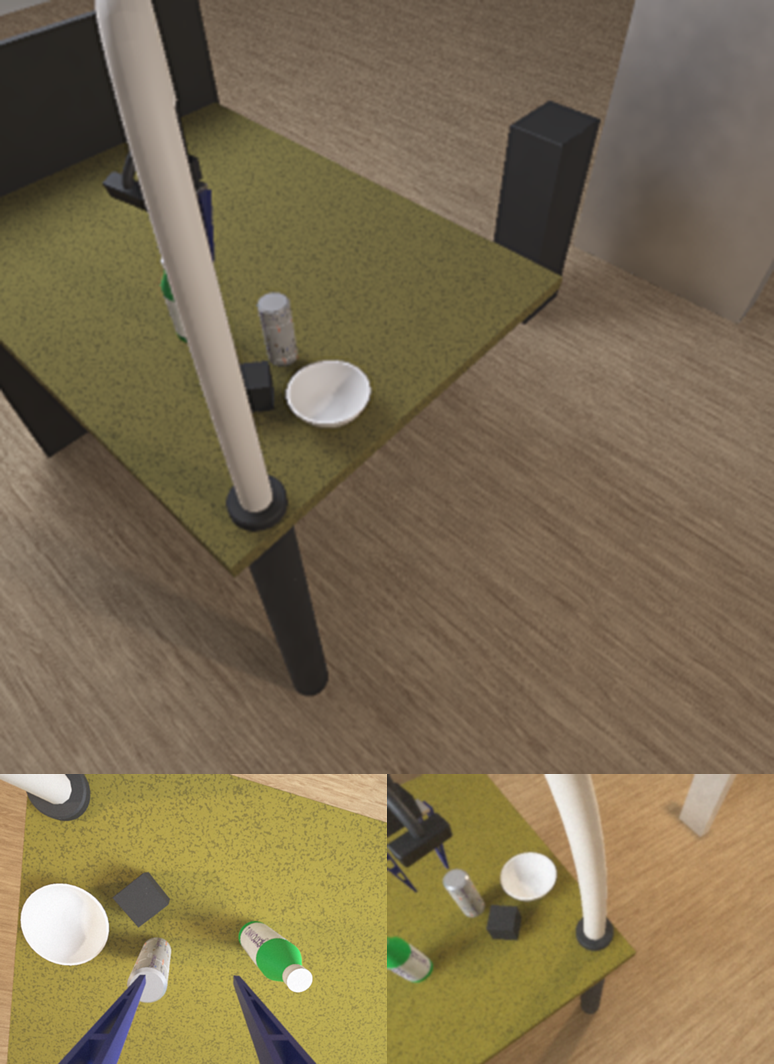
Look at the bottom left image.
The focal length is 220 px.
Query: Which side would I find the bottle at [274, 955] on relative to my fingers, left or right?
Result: Confirmed: right.
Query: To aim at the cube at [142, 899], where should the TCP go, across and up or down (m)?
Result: Adjust 0.074 m left and 0.027 m up.
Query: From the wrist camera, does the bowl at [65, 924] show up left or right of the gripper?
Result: Easy: left.
